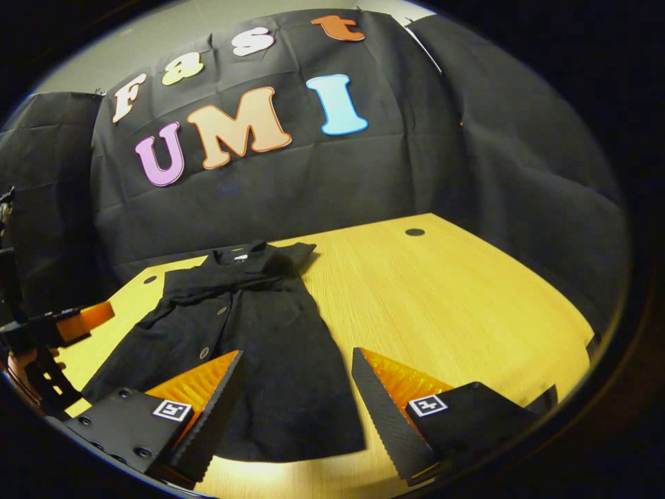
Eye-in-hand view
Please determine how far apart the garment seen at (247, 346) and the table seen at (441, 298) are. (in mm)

286 mm

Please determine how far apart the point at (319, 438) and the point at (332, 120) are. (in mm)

877 mm

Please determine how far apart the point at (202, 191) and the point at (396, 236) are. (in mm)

719 mm

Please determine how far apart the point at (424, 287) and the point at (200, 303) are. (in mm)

394 mm

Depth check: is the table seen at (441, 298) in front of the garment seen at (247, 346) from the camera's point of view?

nope

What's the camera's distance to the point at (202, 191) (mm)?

761 mm

